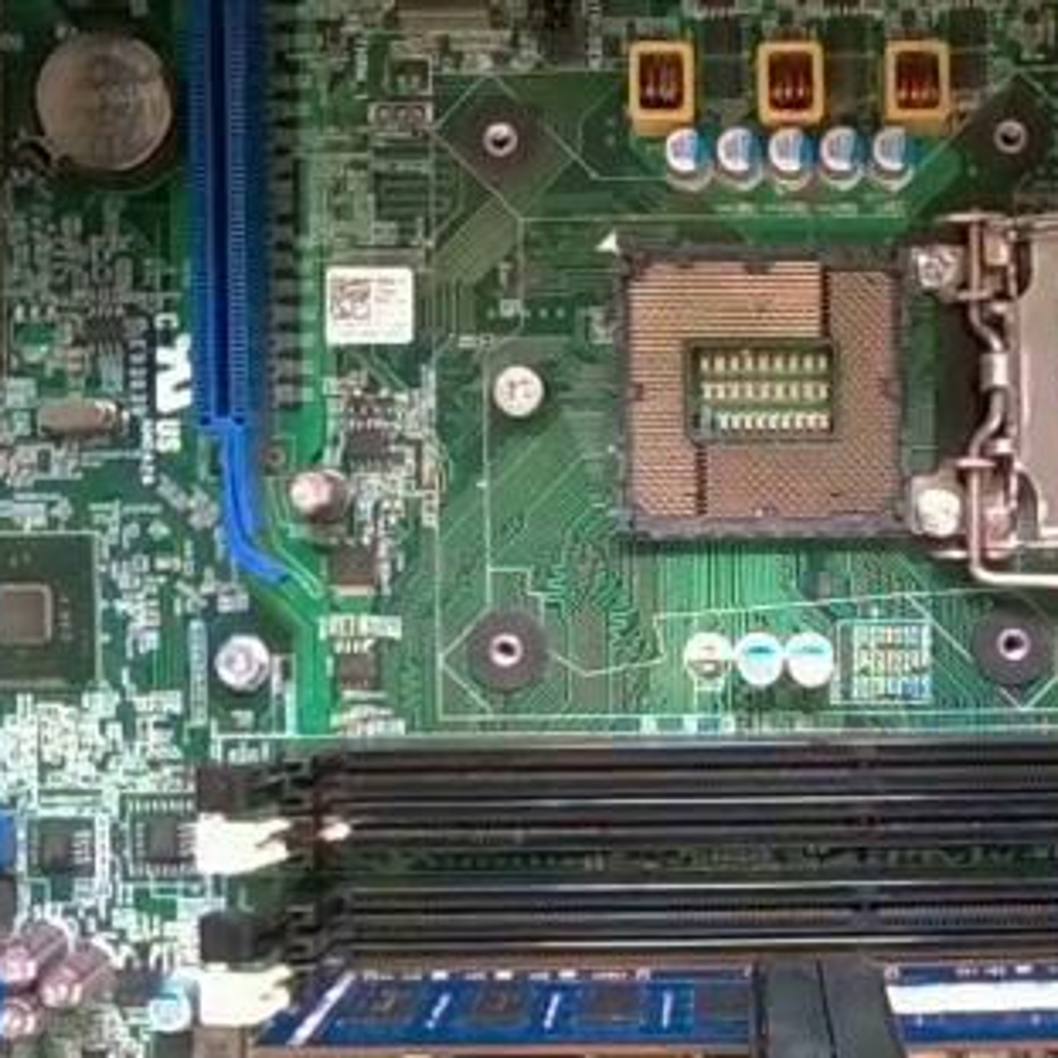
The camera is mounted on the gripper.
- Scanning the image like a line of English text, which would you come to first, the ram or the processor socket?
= the ram
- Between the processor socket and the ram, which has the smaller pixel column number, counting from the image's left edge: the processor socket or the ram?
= the ram
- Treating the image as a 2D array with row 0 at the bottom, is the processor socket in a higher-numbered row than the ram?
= yes
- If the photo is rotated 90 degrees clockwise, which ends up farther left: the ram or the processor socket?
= the ram
